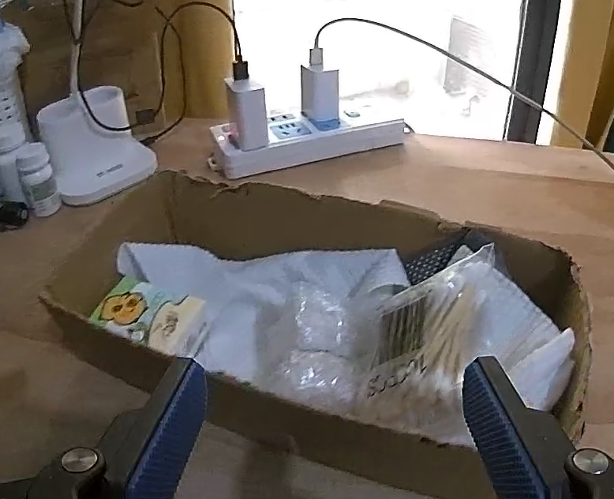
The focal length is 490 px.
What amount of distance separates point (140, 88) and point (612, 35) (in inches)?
35.78

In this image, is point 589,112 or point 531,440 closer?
point 531,440

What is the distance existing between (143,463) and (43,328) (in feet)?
0.86

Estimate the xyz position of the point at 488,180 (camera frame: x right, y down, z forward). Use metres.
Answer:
(0.168, -0.064, 0.428)

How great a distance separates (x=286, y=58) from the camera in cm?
193.4

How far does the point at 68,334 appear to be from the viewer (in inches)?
9.75

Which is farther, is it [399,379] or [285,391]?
[285,391]

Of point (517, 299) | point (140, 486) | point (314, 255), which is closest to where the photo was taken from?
point (140, 486)

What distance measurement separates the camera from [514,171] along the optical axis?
440 millimetres

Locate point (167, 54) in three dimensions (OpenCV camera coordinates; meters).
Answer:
(-0.158, -0.217, 0.500)

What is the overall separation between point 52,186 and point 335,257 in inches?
10.85

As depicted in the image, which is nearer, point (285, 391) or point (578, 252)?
point (285, 391)

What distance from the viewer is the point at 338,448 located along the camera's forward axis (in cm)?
19.3

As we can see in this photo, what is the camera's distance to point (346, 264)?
0.28 meters

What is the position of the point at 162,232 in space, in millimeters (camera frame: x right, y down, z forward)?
(-99, -11, 324)

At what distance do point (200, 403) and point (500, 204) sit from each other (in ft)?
1.15

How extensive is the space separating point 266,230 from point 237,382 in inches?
5.32

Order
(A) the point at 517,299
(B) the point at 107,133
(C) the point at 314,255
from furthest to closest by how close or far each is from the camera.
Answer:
(B) the point at 107,133, (C) the point at 314,255, (A) the point at 517,299

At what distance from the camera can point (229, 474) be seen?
0.716 feet

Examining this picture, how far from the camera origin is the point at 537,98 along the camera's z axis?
3.893 ft

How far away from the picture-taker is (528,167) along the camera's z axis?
0.44m

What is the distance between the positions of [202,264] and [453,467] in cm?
18.9

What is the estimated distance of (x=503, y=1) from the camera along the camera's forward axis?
1.38 meters
